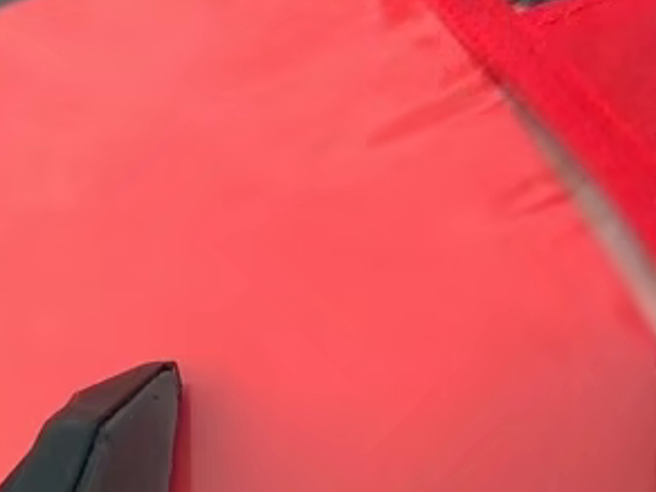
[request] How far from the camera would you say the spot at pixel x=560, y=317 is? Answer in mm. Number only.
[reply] 144
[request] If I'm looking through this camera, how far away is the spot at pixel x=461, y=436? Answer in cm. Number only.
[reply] 13.6
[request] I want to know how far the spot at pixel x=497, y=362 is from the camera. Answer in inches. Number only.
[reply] 5.6
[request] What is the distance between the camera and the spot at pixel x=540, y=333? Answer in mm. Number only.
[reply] 143
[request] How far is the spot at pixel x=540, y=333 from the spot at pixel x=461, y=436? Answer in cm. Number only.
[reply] 2.2
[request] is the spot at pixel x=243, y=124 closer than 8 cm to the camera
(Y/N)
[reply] N
